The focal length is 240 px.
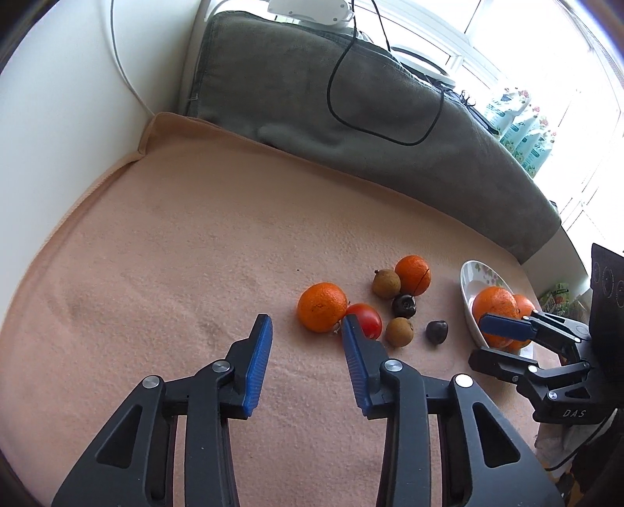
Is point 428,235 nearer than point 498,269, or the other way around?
point 428,235

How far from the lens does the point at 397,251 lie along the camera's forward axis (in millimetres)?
273

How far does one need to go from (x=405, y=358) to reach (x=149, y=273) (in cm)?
21.5

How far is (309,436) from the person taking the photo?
0.383 feet

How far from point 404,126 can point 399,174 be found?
7.2 cm

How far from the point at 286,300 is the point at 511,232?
53.2 centimetres

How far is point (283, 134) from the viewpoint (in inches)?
11.85

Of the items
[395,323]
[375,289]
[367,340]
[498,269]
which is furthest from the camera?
[498,269]

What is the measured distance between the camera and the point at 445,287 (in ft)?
0.88

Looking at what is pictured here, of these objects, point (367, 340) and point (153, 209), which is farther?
point (153, 209)

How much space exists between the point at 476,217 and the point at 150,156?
21.40 inches

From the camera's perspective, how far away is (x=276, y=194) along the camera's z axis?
26.3 cm

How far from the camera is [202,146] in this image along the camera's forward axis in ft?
0.88

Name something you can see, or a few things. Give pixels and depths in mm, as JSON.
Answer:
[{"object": "orange", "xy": [321, 307], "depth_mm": 158}]

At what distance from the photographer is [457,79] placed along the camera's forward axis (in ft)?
1.43

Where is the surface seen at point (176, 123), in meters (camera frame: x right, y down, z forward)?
(-0.169, -0.174, 0.238)

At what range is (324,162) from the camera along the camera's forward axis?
31.5 centimetres

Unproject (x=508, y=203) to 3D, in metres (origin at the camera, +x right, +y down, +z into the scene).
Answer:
(0.397, -0.107, 0.338)
